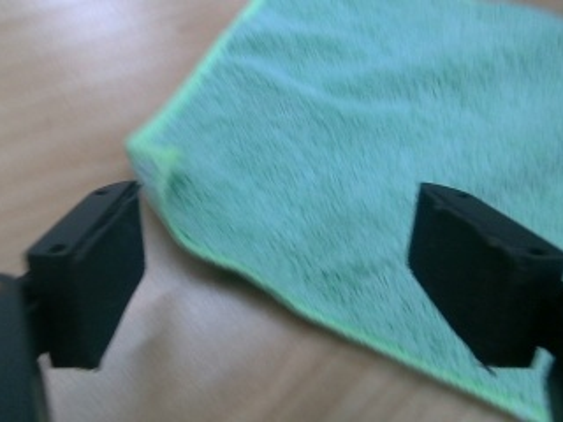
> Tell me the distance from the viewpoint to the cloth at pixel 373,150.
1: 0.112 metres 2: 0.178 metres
2
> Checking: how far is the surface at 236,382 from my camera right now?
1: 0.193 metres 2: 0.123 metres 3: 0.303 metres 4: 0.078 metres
2
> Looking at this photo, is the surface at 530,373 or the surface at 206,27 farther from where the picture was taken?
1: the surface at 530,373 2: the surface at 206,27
2
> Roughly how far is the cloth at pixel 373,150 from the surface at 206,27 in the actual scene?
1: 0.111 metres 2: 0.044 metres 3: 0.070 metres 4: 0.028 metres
1
